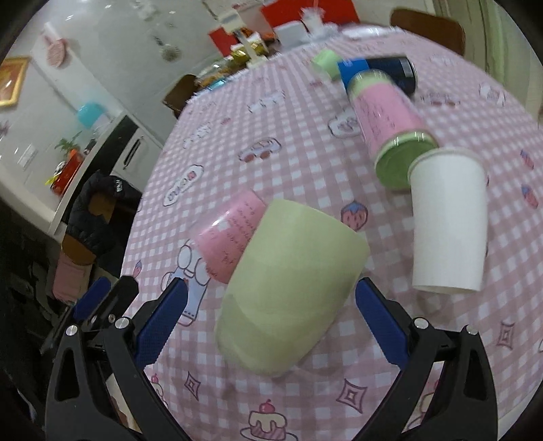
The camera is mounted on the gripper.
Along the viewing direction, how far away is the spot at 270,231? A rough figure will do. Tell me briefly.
The spot at 270,231 has a depth from the camera of 5 inches.
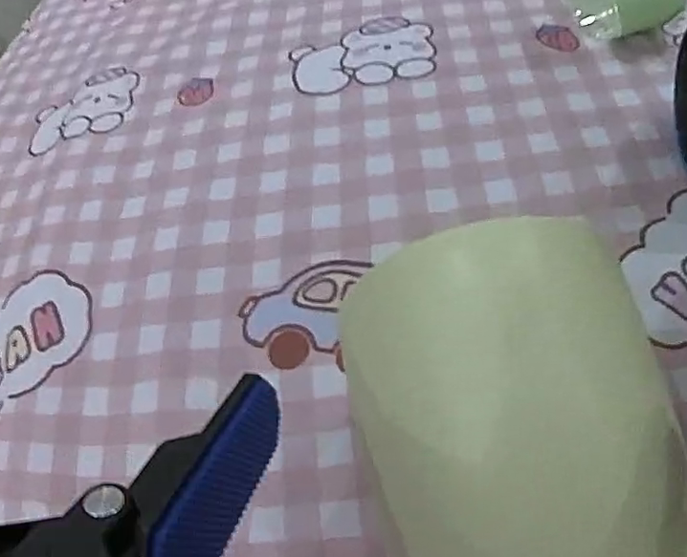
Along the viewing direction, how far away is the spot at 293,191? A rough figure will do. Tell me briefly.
The spot at 293,191 has a depth from the camera of 10 inches.
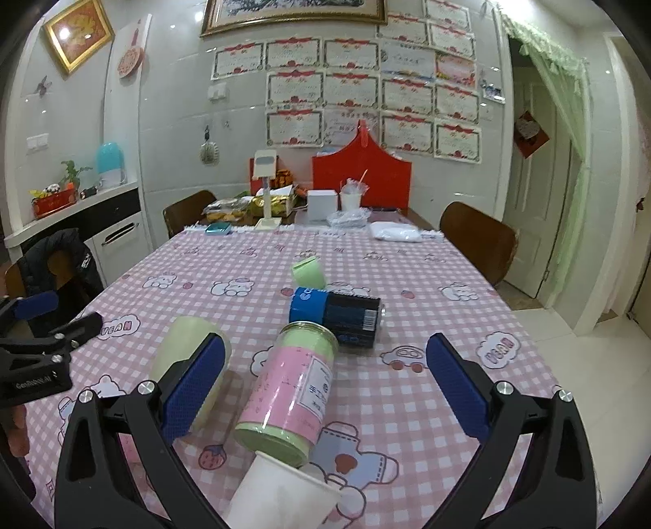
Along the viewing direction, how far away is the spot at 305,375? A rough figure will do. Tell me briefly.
The spot at 305,375 has a depth from the camera of 8 inches.
